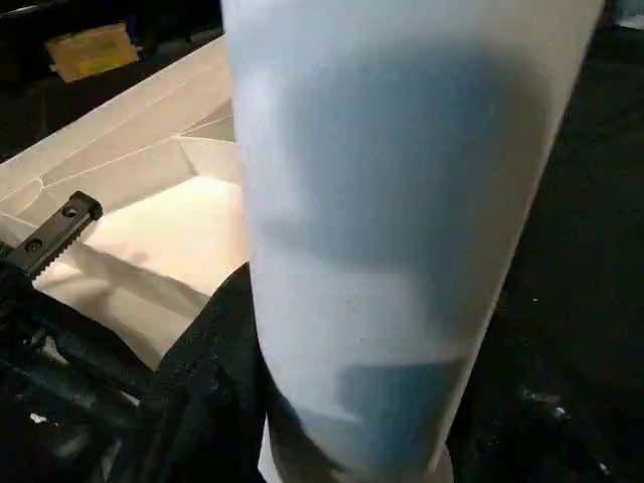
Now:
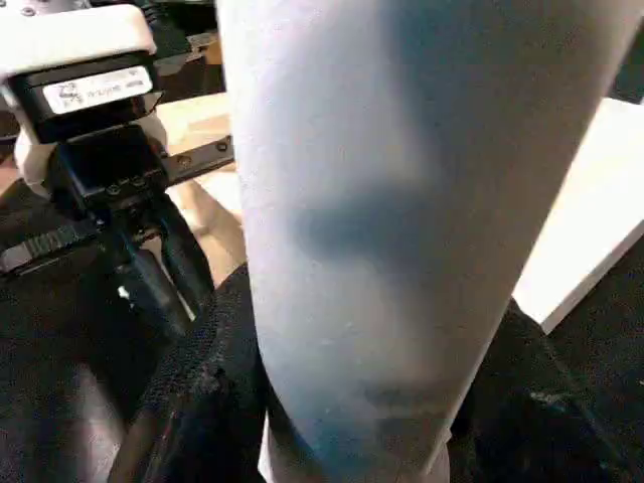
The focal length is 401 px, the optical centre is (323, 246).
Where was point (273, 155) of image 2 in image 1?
moved
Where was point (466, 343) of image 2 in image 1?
on the gripper
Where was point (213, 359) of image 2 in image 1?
on the gripper
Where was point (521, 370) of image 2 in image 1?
on the gripper
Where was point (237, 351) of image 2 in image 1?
on the gripper
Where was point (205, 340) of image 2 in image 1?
on the gripper
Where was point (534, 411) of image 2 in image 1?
on the gripper
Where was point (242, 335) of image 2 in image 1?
on the gripper
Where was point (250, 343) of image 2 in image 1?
on the gripper
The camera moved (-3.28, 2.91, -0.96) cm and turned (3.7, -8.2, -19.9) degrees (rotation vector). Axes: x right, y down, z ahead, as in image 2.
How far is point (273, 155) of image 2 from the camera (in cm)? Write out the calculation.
Same point in image 1: it moved, so can't triangulate
Depth by eye ≈ 4.7 cm
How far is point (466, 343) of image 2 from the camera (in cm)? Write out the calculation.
Same point in image 1: it moves with the camera, so can't triangulate
Depth by eye ≈ 5.9 cm
